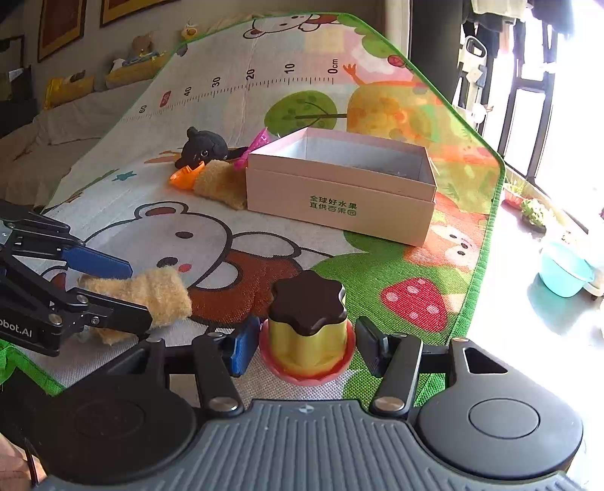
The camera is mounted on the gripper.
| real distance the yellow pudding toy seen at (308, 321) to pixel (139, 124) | 90 cm |
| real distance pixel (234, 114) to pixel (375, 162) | 39 cm |
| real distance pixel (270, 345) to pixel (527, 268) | 173 cm |
